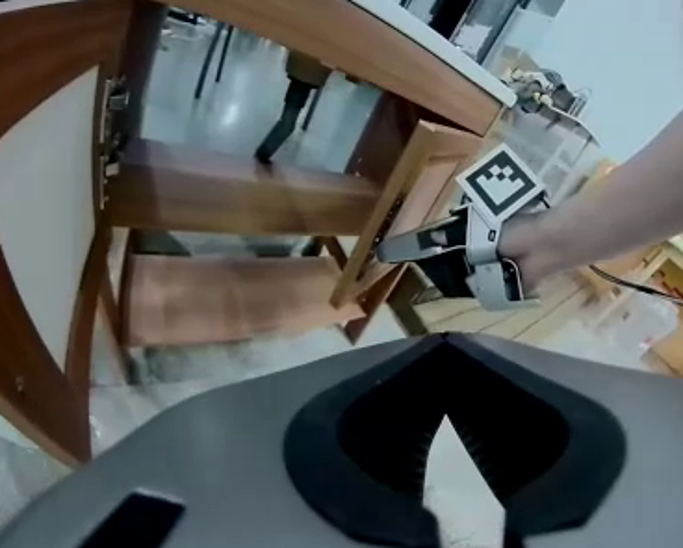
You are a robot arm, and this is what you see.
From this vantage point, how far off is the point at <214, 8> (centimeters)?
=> The point at <214, 8> sits about 19.1 centimeters away.
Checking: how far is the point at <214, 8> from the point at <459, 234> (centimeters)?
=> 32.4 centimeters
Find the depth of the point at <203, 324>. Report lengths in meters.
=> It's roughly 0.623 meters from the lens.
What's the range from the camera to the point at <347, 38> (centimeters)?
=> 24.1 centimeters.
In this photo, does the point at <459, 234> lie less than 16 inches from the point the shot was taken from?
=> Yes.
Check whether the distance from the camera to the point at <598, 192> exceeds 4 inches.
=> Yes.
